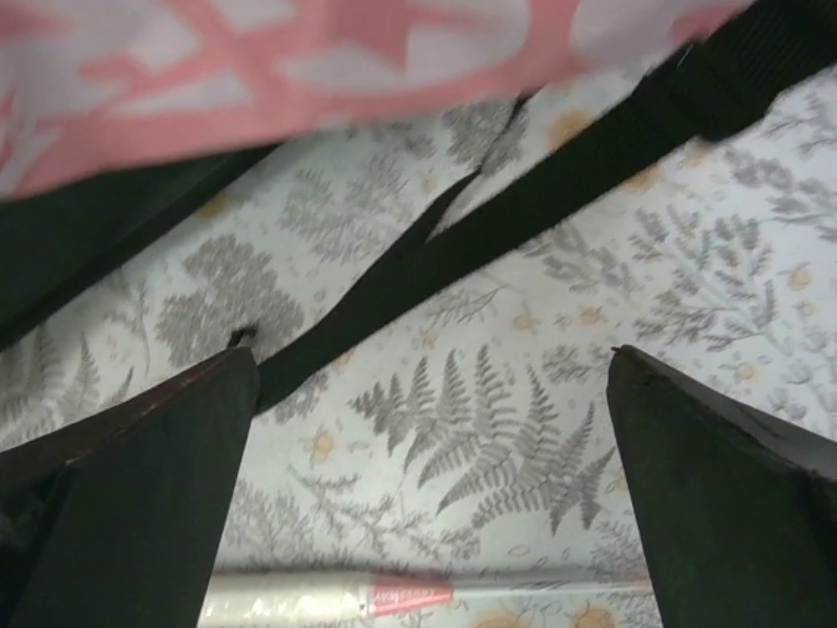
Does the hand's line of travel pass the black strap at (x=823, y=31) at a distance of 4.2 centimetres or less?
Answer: no
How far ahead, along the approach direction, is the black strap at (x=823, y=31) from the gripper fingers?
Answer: roughly 4.0 centimetres
